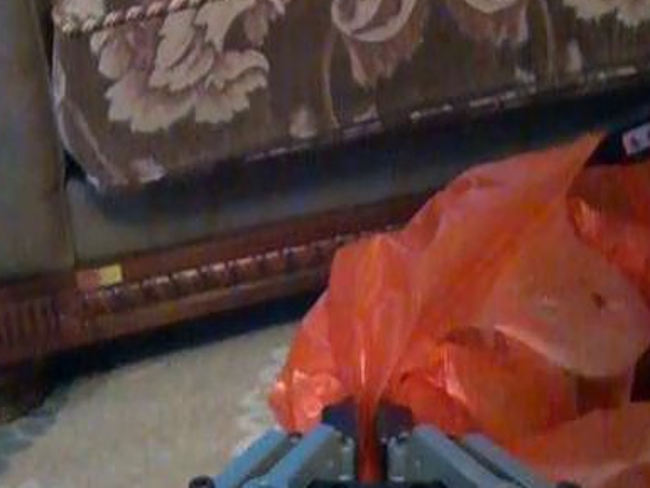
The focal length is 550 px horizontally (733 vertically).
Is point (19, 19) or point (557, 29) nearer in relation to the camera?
point (19, 19)

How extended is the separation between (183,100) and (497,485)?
0.586 m

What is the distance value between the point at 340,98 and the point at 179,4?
20.9cm

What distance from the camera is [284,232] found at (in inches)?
32.20

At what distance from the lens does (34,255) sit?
73.3 centimetres

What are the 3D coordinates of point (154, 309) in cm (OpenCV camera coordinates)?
(-24.0, 6.9, 78.7)

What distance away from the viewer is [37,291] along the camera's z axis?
0.744 metres

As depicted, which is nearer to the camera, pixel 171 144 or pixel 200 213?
pixel 171 144

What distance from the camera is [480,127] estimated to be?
856mm

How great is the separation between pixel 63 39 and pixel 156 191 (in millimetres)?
188

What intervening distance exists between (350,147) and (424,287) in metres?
0.590

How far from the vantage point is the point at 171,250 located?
78.1 cm

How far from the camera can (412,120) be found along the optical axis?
2.423ft

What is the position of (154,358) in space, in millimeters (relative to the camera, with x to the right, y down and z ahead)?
(-272, 137, 890)

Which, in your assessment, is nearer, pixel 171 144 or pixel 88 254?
pixel 171 144

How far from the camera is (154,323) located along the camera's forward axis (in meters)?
0.791

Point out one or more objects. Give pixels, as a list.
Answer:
- bag [583,331]

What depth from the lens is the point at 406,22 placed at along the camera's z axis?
27.73 inches
